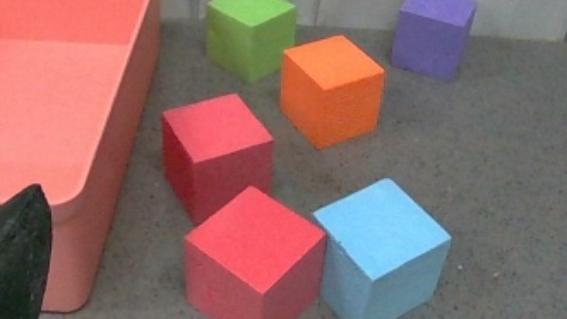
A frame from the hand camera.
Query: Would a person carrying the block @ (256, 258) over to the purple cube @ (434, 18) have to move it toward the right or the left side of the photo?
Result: Right
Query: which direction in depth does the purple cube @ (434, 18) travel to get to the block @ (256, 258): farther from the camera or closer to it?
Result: Closer
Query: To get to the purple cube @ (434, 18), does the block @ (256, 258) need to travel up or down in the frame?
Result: Up
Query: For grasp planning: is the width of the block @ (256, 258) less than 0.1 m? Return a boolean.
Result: True
